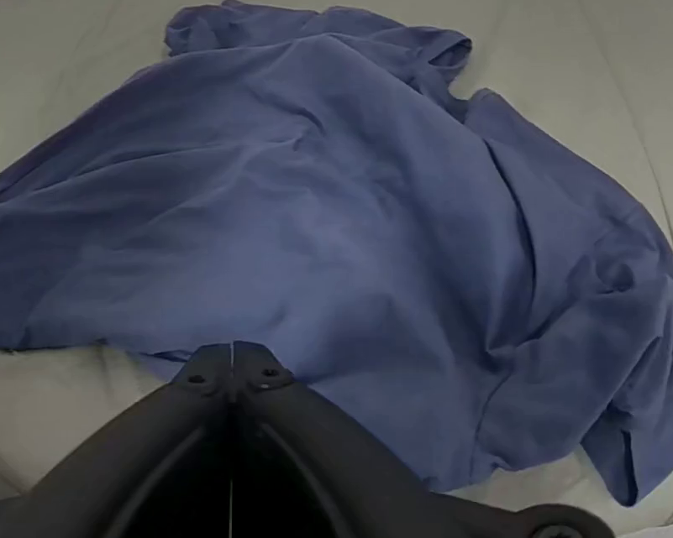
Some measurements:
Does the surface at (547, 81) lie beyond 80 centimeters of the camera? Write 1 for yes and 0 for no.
0
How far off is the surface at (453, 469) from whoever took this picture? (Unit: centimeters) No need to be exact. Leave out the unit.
22
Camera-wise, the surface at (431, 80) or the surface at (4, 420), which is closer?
surface at (4, 420)
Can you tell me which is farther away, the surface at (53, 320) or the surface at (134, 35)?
surface at (134, 35)
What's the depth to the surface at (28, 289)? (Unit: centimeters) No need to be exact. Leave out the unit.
28
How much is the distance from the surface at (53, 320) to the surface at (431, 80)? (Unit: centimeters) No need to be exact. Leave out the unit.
34
